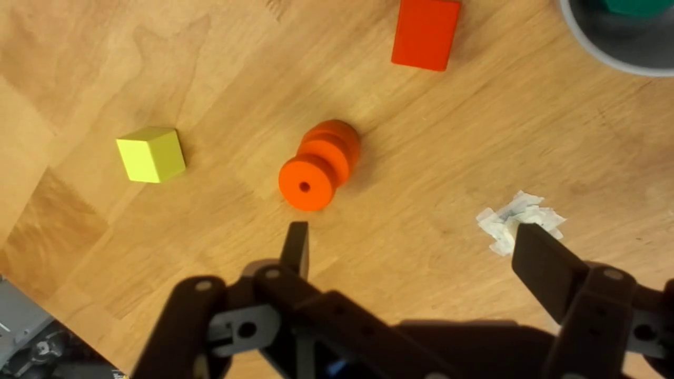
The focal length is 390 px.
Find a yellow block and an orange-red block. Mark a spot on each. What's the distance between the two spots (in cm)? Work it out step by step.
Yellow block: pixel (150, 156), depth ≈ 28.1 cm
Orange-red block: pixel (426, 36), depth ≈ 18.8 cm
Difference in the image plane ≈ 18.6 cm
Depth difference = 28.1 − 18.8 = 9.3 cm
Straight-line distance = √(difference in the image plane² + depth difference²) = √(18.6² + 9.3²) = 20.8 cm
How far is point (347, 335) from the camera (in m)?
0.083
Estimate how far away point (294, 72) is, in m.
0.251
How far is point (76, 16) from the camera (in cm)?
27.5
